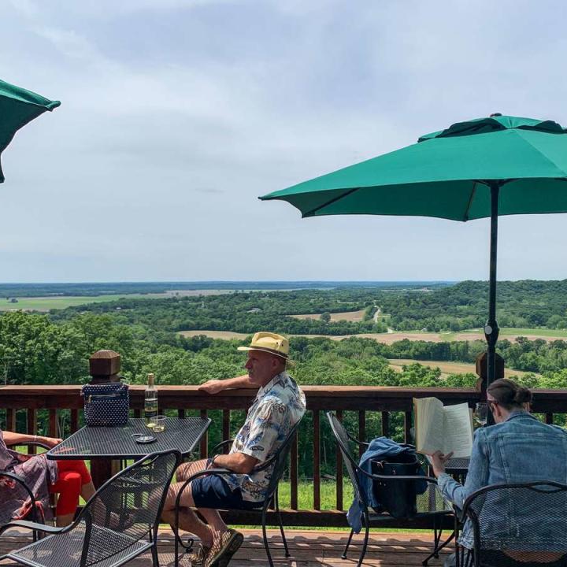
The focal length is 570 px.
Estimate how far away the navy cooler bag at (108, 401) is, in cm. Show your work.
Edge pixels: (83, 403), (129, 403)
Physical span ~ 26.8 cm
Span in the image = 129 - 83 = 46 px
Depth = focal length * physical span / span in the image = 570 * 26.8 / 46 = 332.1 cm
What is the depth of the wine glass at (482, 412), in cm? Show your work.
Edge pixels: (481, 402), (481, 426)
Physical span ~ 13.0 cm
Span in the image = 426 - 402 = 24 px
Depth = focal length * physical span / span in the image = 570 * 13.0 / 24 = 308.8 cm
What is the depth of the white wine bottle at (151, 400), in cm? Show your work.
Edge pixels: (151, 372), (150, 428)
Physical span ~ 33.8 cm
Span in the image = sqrt((151 - 150)**2 + (428 - 372)**2) = 56 px
Depth = focal length * physical span / span in the image = 570 * 33.8 / 56 = 344.0 cm
